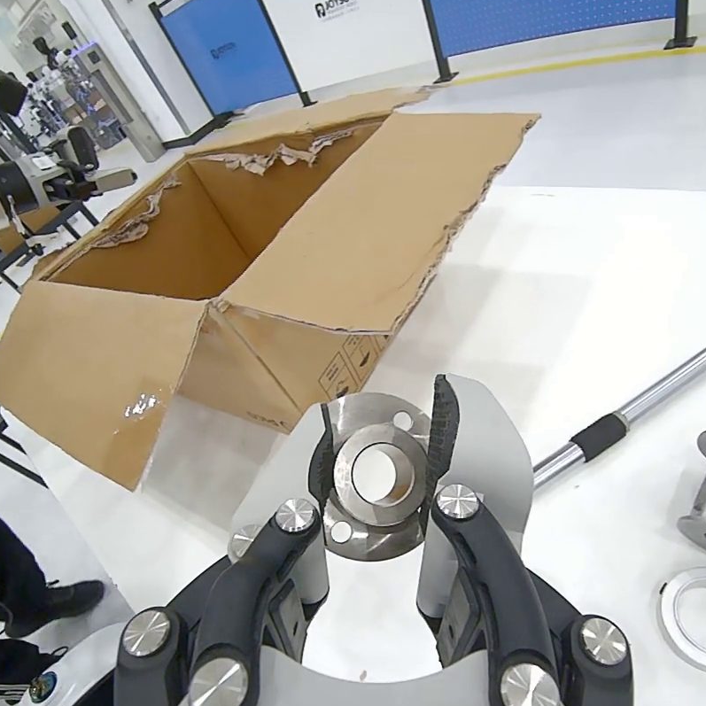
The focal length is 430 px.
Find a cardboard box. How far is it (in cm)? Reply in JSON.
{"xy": [252, 285], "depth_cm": 25.3}
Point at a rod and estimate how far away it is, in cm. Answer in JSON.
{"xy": [611, 428], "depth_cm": 27.4}
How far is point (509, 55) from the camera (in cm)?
258.3
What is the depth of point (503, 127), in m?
0.279
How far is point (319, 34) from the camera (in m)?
3.150
